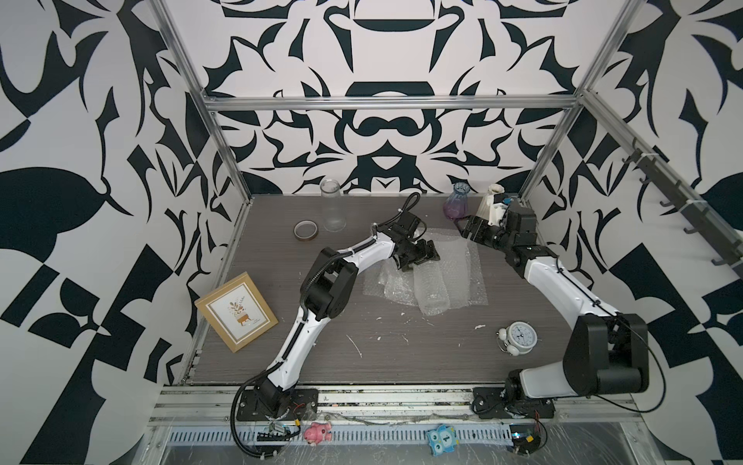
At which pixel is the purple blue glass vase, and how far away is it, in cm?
(457, 202), 107.3 cm
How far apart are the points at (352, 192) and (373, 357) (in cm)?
67.3
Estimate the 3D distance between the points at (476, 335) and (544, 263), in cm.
37.9
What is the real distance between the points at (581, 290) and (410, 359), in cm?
48.7
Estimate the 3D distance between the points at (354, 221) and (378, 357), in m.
0.506
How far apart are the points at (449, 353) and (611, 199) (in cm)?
63.3
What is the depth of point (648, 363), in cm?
43.6
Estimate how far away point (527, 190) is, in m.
1.223
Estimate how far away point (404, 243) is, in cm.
80.6
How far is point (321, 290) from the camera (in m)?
0.609
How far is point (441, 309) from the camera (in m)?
0.912
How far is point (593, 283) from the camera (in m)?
0.895
